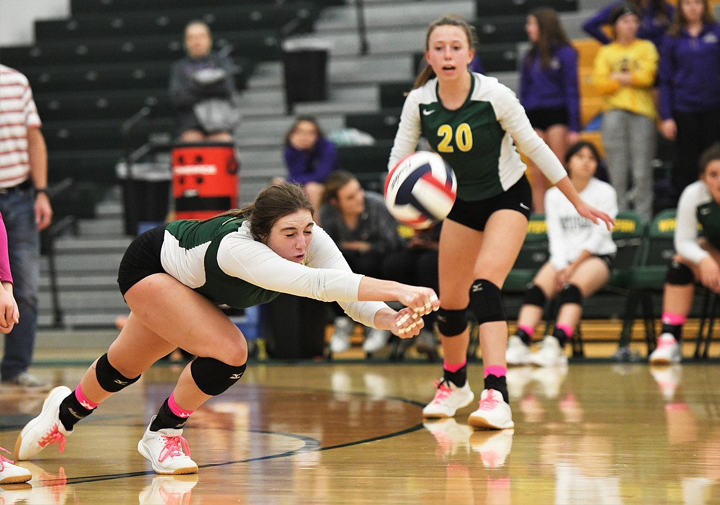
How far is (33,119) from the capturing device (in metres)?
11.8

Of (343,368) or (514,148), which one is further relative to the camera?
(343,368)

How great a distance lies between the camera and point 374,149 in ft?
65.5

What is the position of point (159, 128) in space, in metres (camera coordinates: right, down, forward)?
(-2.21, -1.36, 22.91)

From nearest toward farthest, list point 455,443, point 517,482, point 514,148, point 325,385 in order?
point 517,482, point 455,443, point 514,148, point 325,385

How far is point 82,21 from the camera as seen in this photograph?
26.0 m

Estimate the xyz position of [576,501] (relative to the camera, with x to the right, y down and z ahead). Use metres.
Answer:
(0.58, 0.66, 5.55)

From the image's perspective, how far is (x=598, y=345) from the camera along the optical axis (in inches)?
675

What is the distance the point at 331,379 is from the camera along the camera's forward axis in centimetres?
1312

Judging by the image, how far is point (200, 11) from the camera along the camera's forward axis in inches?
998

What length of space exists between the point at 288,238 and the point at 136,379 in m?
1.22

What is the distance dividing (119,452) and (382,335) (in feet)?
27.1

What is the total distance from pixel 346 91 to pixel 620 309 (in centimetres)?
702

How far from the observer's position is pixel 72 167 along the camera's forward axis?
22.8m

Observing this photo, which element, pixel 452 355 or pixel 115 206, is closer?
pixel 452 355

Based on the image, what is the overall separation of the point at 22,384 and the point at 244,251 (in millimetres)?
5846

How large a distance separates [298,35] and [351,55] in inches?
30.3

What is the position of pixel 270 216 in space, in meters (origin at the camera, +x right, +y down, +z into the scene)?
(-0.28, -0.11, 6.51)

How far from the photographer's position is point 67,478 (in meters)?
6.64

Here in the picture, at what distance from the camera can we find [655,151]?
57.7 feet

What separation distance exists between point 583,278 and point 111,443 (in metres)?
7.01

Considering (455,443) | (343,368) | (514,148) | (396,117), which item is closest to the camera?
(455,443)

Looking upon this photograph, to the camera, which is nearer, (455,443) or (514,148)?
(455,443)
